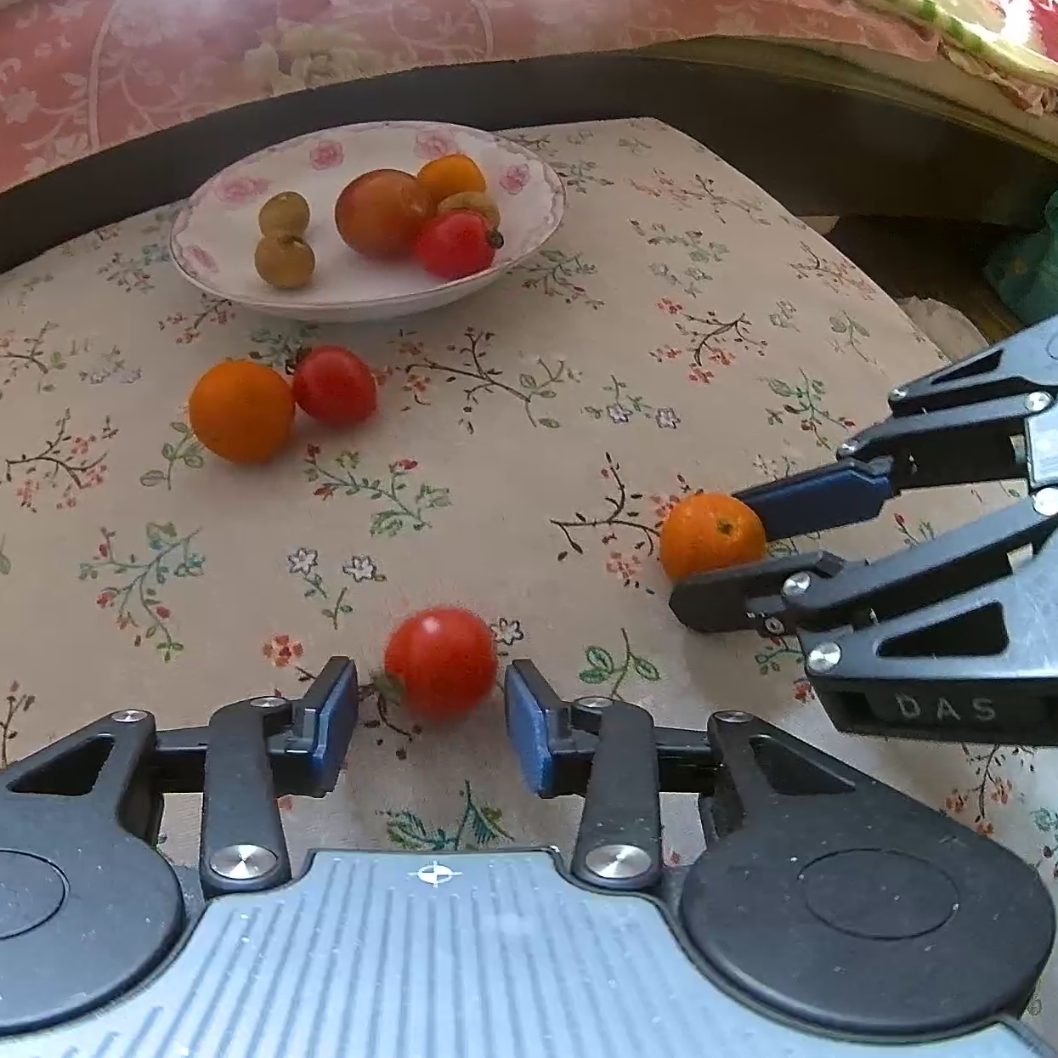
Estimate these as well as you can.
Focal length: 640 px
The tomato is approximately 26 millimeters in width.
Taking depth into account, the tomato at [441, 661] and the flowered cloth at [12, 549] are 171 millimeters apart.
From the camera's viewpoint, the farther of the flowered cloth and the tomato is the flowered cloth.
